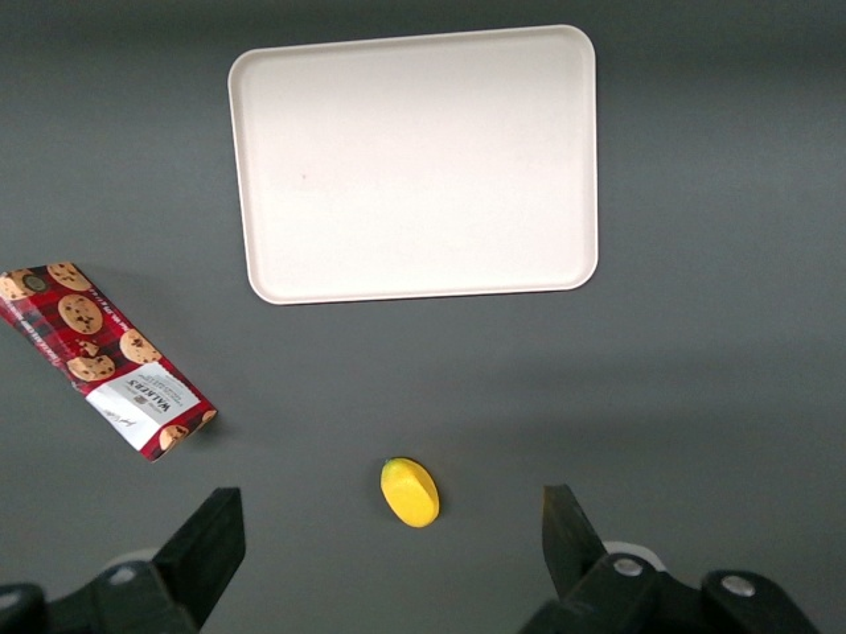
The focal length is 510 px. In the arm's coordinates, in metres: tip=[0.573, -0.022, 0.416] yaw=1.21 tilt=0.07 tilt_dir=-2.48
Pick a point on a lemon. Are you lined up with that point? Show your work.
Lemon: at (411, 493)
Spot straight below the gripper: (436, 324)
Error right in the picture: about -0.027 m
Error up in the picture: about -0.181 m
Picture right, in the arm's axes = (cos(yaw), sin(yaw)) = (cos(1.21), sin(1.21)) = (0.353, 0.936)
Picture up, in the arm's axes = (-sin(yaw), cos(yaw)) = (-0.936, 0.353)
Move = error right * picture right + error up * picture up = -0.027 * (0.353, 0.936) + (-0.181) * (-0.936, 0.353) = (0.160, -0.089) m
New position = tip + move = (0.573, -0.022) + (0.160, -0.089) = (0.733, -0.111) m
Distance to move = sqrt(0.160^2 + (-0.089)^2) = 0.183 m
Lined up (within 0.02 m)? 0.183 >= 0.02, so no
